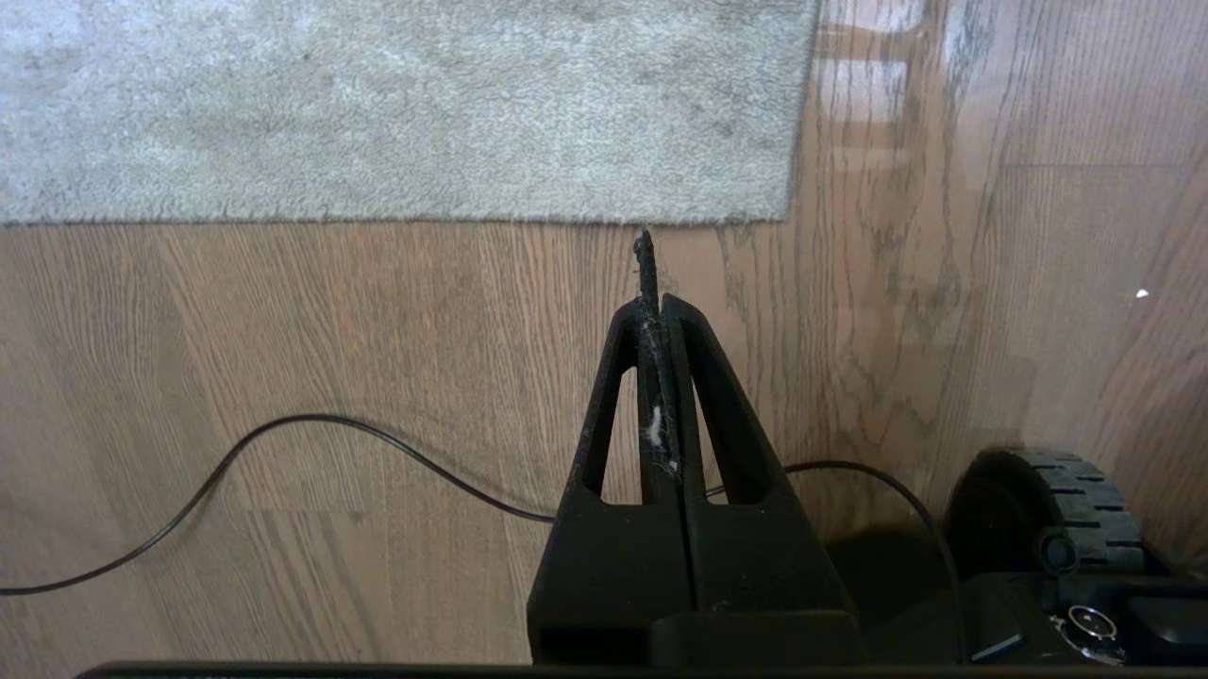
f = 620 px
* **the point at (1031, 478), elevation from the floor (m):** 0.072
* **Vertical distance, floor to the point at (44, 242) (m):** 0.000
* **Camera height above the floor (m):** 0.457
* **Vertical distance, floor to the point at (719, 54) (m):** 0.020
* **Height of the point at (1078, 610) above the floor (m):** 0.191
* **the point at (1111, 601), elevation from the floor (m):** 0.184
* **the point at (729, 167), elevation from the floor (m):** 0.023
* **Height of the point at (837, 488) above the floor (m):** 0.000
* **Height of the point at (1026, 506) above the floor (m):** 0.081
